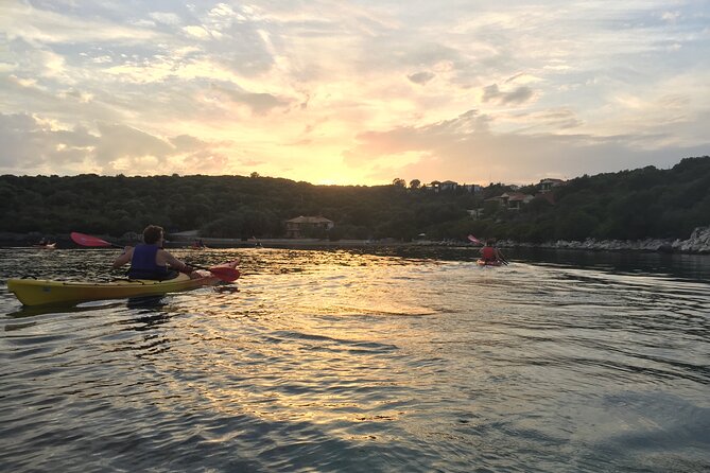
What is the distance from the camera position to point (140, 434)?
431cm

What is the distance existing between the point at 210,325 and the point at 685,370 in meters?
8.27

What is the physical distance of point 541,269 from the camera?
27.5 meters

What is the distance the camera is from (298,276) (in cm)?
2111

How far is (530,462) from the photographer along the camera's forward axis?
3977 mm

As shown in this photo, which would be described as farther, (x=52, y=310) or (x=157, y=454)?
(x=52, y=310)

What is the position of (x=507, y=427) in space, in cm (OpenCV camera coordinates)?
(153, 191, 472)

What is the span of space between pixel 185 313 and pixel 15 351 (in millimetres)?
3992

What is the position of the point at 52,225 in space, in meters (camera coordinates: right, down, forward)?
(-43.53, -1.60, 68.00)

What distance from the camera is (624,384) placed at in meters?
6.29

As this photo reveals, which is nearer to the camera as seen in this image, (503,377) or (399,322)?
(503,377)

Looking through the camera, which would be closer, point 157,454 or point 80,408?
point 157,454

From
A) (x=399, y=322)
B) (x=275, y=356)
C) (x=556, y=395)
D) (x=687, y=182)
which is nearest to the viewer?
(x=556, y=395)

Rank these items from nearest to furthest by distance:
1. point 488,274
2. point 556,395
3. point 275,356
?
point 556,395 < point 275,356 < point 488,274

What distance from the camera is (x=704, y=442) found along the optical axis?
4.56m

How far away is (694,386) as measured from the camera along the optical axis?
20.6ft

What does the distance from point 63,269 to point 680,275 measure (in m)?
30.8

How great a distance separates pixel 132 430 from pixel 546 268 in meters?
27.8

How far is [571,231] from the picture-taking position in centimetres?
7481

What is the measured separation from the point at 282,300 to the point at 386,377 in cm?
751

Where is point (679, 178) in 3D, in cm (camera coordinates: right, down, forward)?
(5357, -954, 7794)

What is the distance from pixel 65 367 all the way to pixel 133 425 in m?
2.63

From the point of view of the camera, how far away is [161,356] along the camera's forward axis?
23.2 feet
